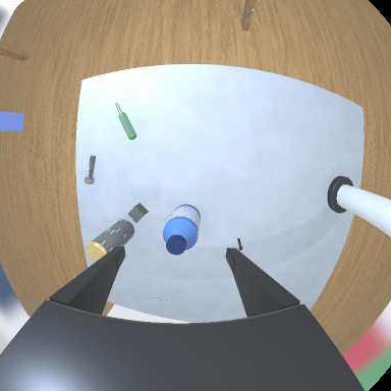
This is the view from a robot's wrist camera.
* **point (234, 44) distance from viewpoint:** 94.6 centimetres
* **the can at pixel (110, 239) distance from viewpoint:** 29.6 centimetres
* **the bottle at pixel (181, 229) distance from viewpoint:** 27.0 centimetres
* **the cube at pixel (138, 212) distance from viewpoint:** 35.5 centimetres
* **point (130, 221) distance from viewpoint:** 39.3 centimetres
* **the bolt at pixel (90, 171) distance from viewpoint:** 35.6 centimetres
